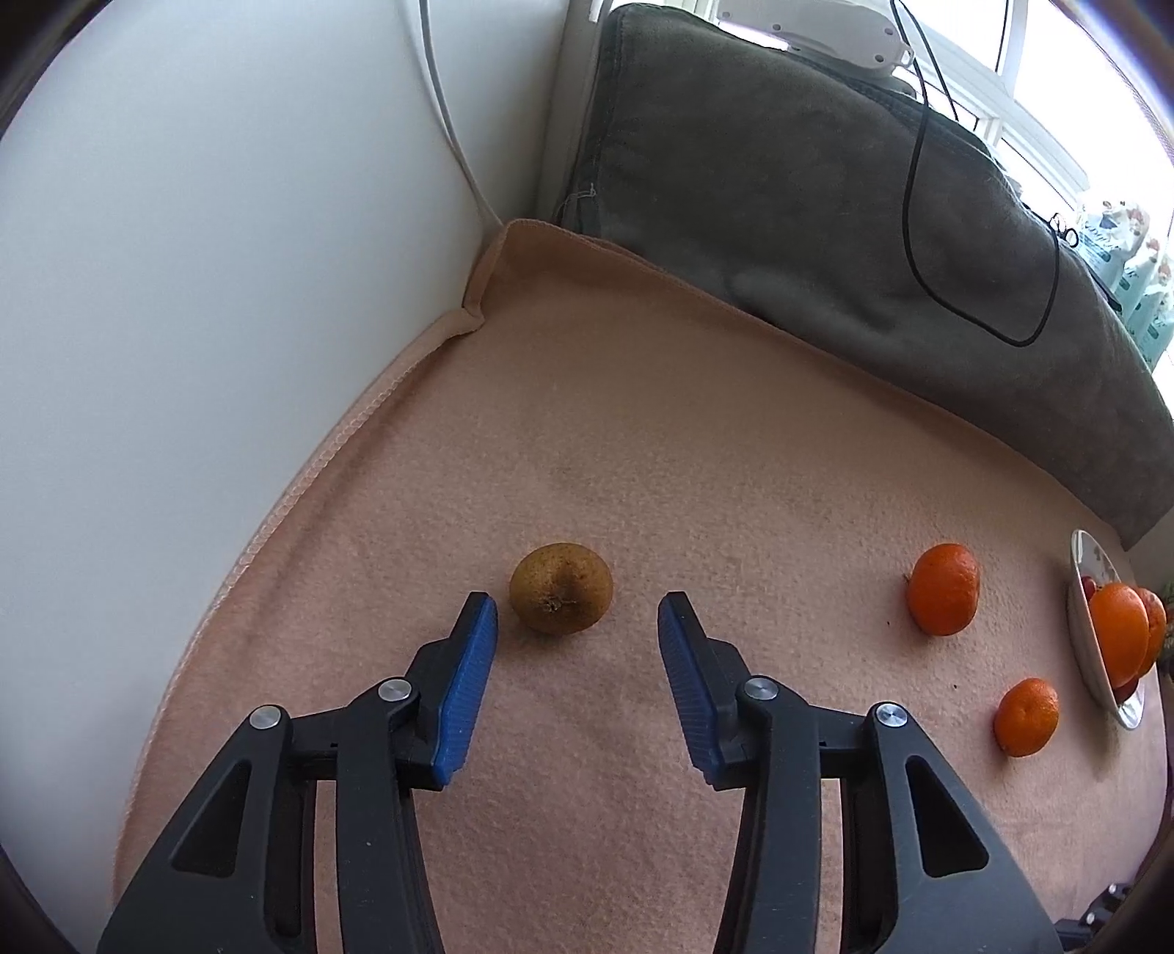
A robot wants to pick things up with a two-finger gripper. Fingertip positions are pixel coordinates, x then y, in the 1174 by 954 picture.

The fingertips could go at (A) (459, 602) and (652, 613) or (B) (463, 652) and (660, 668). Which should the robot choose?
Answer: A

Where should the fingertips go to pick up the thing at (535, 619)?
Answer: [[554, 667], [562, 536]]

